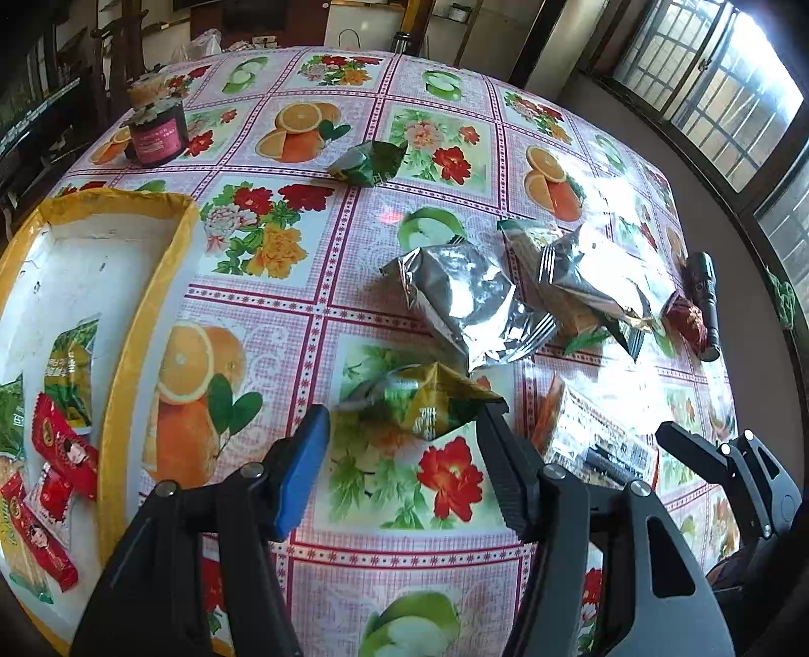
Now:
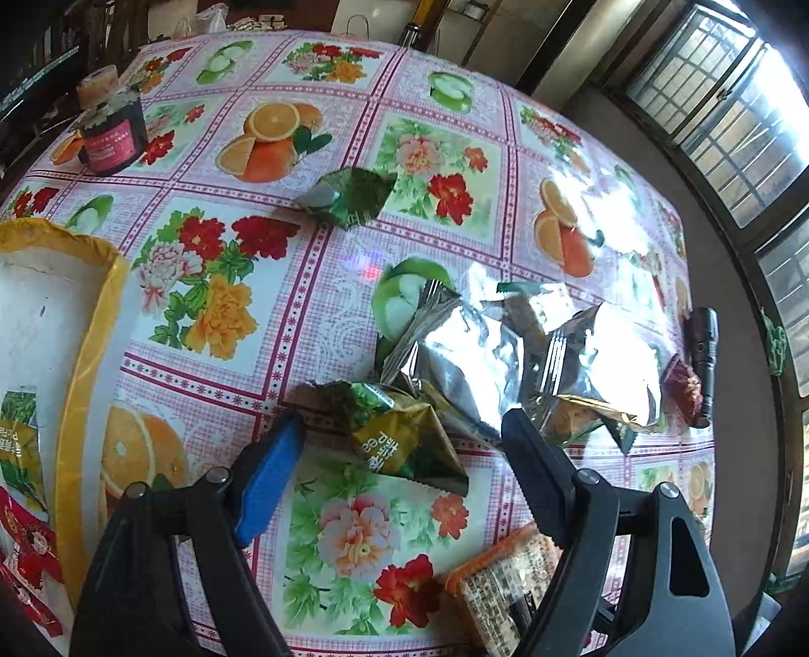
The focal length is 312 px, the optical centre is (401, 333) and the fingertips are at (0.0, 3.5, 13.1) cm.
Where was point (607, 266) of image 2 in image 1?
[594, 213]
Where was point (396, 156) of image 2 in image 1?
[404, 137]
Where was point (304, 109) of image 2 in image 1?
[324, 107]
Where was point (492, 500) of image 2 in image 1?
[517, 388]
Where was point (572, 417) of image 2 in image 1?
[575, 318]
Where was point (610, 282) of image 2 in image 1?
[599, 226]
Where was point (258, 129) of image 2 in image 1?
[287, 124]
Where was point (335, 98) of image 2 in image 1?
[348, 97]
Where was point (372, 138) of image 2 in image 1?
[384, 125]
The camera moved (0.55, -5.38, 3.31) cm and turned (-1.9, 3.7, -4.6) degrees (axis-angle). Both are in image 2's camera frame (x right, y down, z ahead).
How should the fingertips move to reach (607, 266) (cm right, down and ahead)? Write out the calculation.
In image 1: (594, 213)
Lens distortion: too large to triangulate
Depth ≈ 22.4 cm
Right of the camera ≈ 17.9 cm
Down from the camera ≈ -5.8 cm
Offset = (right, down, depth) - fingertips = (17.9, -5.8, 22.4) - (0.0, 3.5, 13.1) = (17.9, -9.3, 9.3) cm
Between the fingers? no
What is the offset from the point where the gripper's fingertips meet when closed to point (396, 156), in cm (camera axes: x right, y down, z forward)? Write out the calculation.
In image 1: (404, 137)
Lens distortion: too large to triangulate
Depth ≈ 19.7 cm
Right of the camera ≈ -0.3 cm
Down from the camera ≈ -12.7 cm
Offset = (right, down, depth) - fingertips = (-0.3, -12.7, 19.7) - (0.0, 3.5, 13.1) = (-0.3, -16.2, 6.6) cm
Between the fingers? no
